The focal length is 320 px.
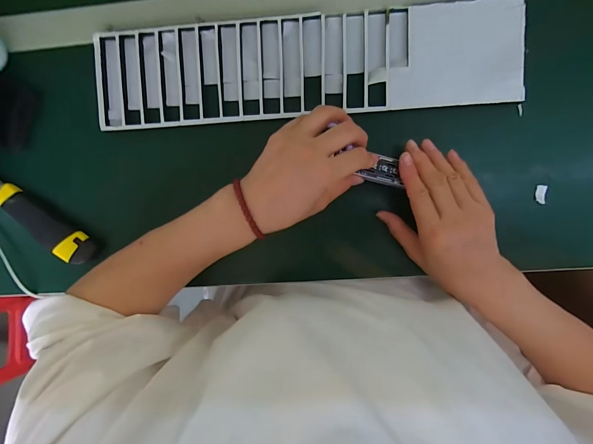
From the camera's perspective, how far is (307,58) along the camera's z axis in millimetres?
364

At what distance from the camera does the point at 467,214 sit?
0.307 meters

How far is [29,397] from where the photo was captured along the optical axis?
0.250 metres

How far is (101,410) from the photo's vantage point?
23.8 cm

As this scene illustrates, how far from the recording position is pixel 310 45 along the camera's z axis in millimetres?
363

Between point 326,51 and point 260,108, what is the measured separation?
96mm

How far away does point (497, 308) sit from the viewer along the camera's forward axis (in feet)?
1.076

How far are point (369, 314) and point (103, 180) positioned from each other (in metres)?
0.350

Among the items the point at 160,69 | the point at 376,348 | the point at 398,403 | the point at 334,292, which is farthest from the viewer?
the point at 160,69

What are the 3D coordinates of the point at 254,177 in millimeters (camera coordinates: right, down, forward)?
(-39, -42, 305)

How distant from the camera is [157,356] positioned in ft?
0.980

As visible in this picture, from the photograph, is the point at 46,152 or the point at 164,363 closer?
the point at 164,363

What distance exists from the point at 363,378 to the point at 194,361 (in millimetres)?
166

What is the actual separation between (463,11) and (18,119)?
52.8 centimetres

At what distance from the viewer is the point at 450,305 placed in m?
0.331

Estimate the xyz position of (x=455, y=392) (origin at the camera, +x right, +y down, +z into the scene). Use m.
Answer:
(0.110, 0.118, 0.224)

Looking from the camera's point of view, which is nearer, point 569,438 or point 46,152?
point 569,438

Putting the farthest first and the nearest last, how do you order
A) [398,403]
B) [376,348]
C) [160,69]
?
[160,69]
[376,348]
[398,403]

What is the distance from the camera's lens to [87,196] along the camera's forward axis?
0.403 meters

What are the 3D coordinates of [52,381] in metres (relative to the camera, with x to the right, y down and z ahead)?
(-0.194, 0.127, 0.257)

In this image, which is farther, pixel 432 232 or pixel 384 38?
pixel 384 38

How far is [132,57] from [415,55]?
1.055 feet

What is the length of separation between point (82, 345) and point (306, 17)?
1.272ft
